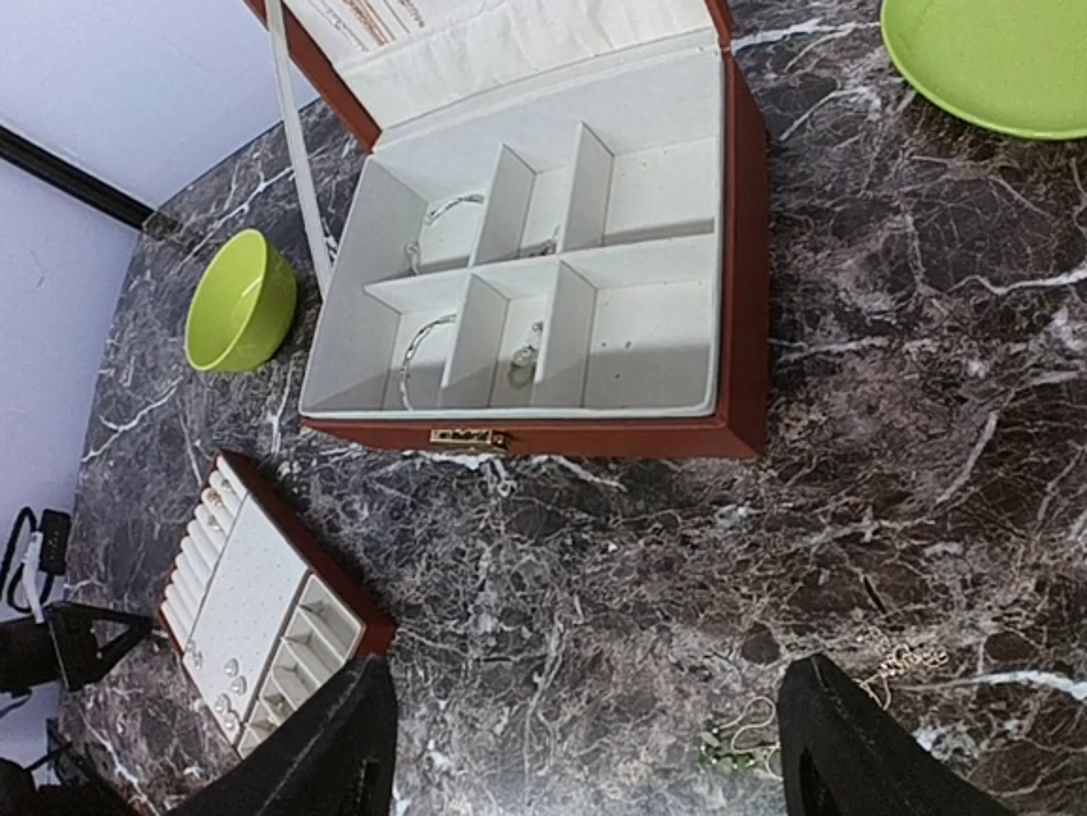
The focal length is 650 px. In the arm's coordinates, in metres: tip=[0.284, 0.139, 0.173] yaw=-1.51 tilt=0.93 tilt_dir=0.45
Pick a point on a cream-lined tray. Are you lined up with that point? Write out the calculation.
Cream-lined tray: at (260, 613)
Spot straight below the gripper: (784, 639)
Error right in the picture ≈ -0.305 m
Error up in the picture ≈ 0.004 m
Picture right, in the arm's axes = (cos(yaw), sin(yaw)) = (cos(-1.51), sin(-1.51)) = (0.061, -0.998)
Picture up, in the arm's axes = (-sin(yaw), cos(yaw)) = (0.998, 0.061)
Move = error right · picture right + error up · picture up = -0.305 · (0.061, -0.998) + 0.004 · (0.998, 0.061) = (-0.015, 0.305) m
Target = tip + move = (0.284, 0.139) + (-0.015, 0.305) = (0.269, 0.444) m
Distance to move = √((-0.015)² + 0.305²) = 0.305 m
Lined up (within 0.02 m)? 0.305 ≥ 0.02, so no
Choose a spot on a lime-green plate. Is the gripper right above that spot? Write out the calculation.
Lime-green plate: at (1020, 32)
Spot straight below the gripper: (784, 639)
Error right in the picture ≈ 0.169 m
Error up in the picture ≈ 0.260 m
Picture right, in the arm's axes = (cos(yaw), sin(yaw)) = (cos(-1.51), sin(-1.51)) = (0.061, -0.998)
Picture up, in the arm's axes = (-sin(yaw), cos(yaw)) = (0.998, 0.061)
Move = error right · picture right + error up · picture up = 0.169 · (0.061, -0.998) + 0.260 · (0.998, 0.061) = (0.270, -0.153) m
Target = tip + move = (0.284, 0.139) + (0.270, -0.153) = (0.554, -0.014) m
Distance to move = √(0.270² + (-0.153)²) = 0.310 m
Lined up (within 0.02 m)? 0.310 ≥ 0.02, so no
